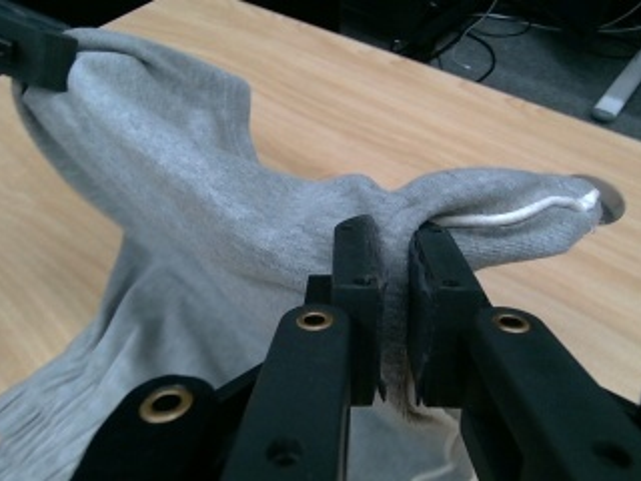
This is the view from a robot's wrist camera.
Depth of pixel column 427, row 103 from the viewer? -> Seen from the camera, pixel column 427, row 103 lies at a depth of 38.8 cm.
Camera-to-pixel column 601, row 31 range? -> The depth of pixel column 601, row 31 is 157.7 cm.
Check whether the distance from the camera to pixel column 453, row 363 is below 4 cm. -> no
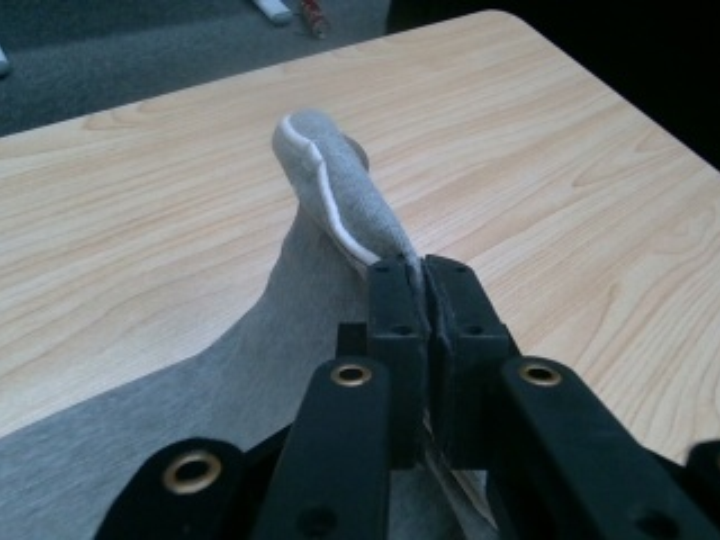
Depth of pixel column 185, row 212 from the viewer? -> Seen from the camera, pixel column 185, row 212 lies at a depth of 23.9 cm.
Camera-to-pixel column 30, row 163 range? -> The depth of pixel column 30, row 163 is 23.9 cm.
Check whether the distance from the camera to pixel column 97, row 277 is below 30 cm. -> yes
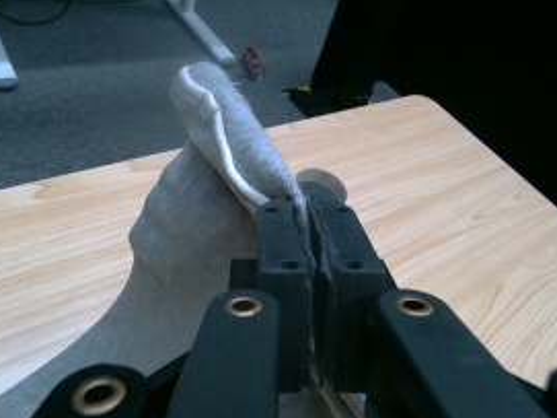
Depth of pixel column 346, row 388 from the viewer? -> Seen from the camera, pixel column 346, row 388 lies at a depth of 8.4 cm.
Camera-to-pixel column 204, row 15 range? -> The depth of pixel column 204, row 15 is 186.0 cm.
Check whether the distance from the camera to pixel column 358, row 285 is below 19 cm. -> yes
